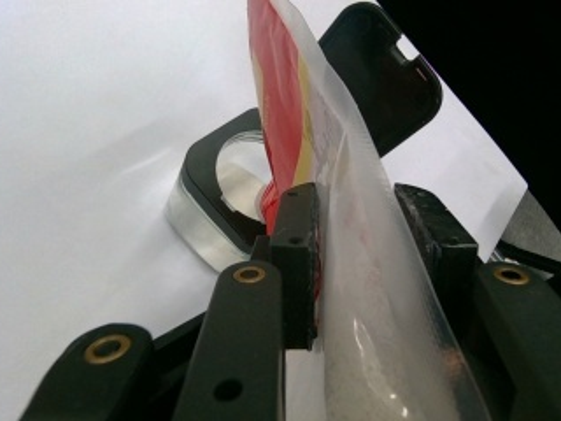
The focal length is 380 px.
If I'm looking through this camera, how far away is the spot at pixel <186, 316>? Reply in plain English.
Answer:
The distance from the camera to the spot at pixel <186, 316> is 254mm.
How far are the white sheet located at <51, 132> and the spot at pixel <2, 134> from each other? Reply in plain English.
Answer:
A straight line from the white sheet located at <51, 132> to the spot at pixel <2, 134> would be 25mm long.
Which of the spot at pixel <479, 179> or the white sheet located at <51, 132> is the shorter distance from the camera? Reply in plain English.
Answer:
Of the spot at pixel <479, 179> and the white sheet located at <51, 132>, the shallower in depth is the white sheet located at <51, 132>.
